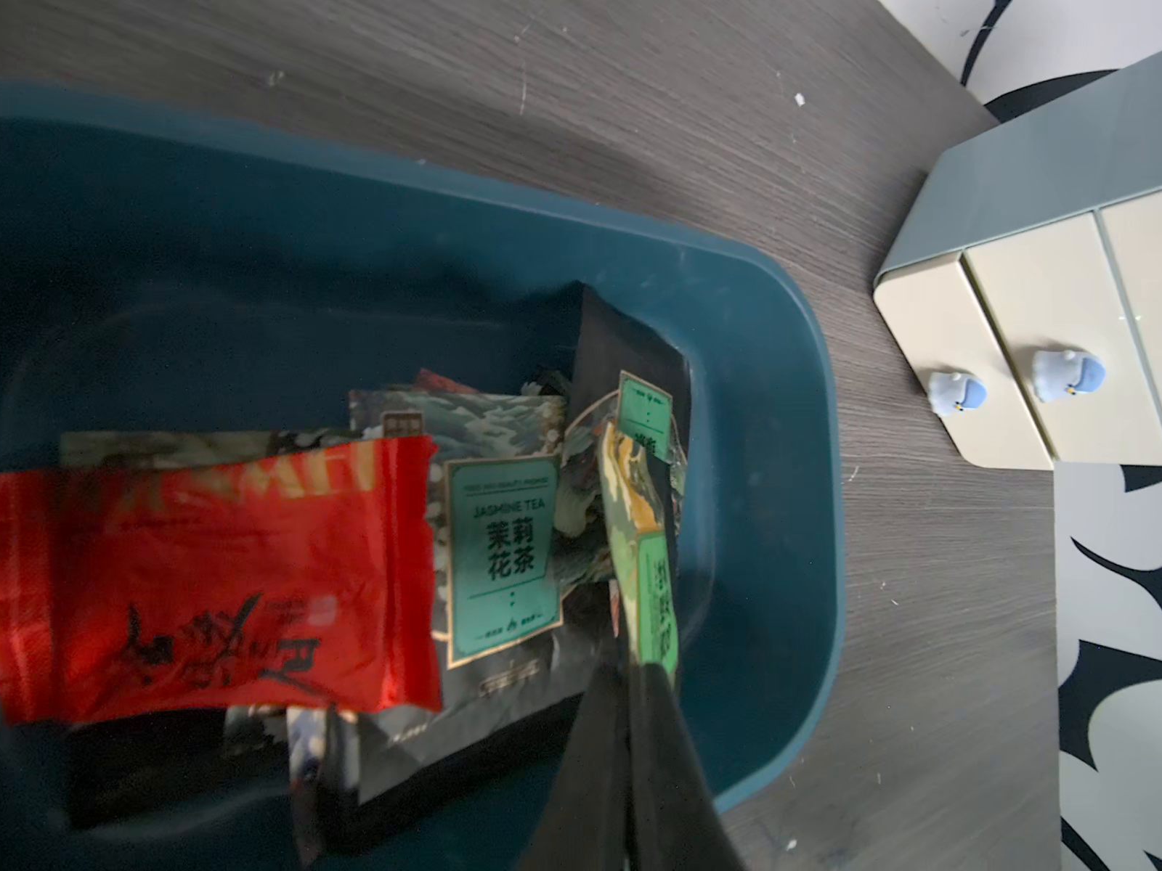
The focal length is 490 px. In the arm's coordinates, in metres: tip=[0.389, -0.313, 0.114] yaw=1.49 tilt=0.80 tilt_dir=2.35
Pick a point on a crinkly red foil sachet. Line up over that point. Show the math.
Crinkly red foil sachet: at (205, 581)
Spot straight below the gripper: (513, 630)
Offset right in the image: about -0.070 m
Offset up in the image: about 0.019 m
Image right, in the arm's axes = (cos(yaw), sin(yaw)) = (cos(1.49), sin(1.49)) = (0.081, 0.997)
Image up, in the arm's axes = (-sin(yaw), cos(yaw)) = (-0.997, 0.081)
Move = offset right * image right + offset up * image up = -0.070 * (0.081, 0.997) + 0.019 * (-0.997, 0.081) = (-0.025, -0.068) m
Goal = tip + move = (0.389, -0.313) + (-0.025, -0.068) = (0.364, -0.381) m
Distance to move = sqrt((-0.025)^2 + (-0.068)^2) = 0.072 m
Lined up before moving (within 0.02 m)? 0.072 >= 0.02, so no
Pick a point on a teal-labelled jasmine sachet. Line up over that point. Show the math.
Teal-labelled jasmine sachet: at (506, 558)
Spot straight below the gripper: (513, 630)
Offset right in the image: about -0.004 m
Offset up in the image: about 0.019 m
Image right, in the arm's axes = (cos(yaw), sin(yaw)) = (cos(1.49), sin(1.49)) = (0.081, 0.997)
Image up, in the arm's axes = (-sin(yaw), cos(yaw)) = (-0.997, 0.081)
Move = offset right * image right + offset up * image up = -0.004 * (0.081, 0.997) + 0.019 * (-0.997, 0.081) = (-0.019, -0.002) m
Goal = tip + move = (0.389, -0.313) + (-0.019, -0.002) = (0.370, -0.315) m
Distance to move = sqrt((-0.019)^2 + (-0.002)^2) = 0.019 m
Lined up before moving (within 0.02 m)? 0.019 < 0.02, so yes
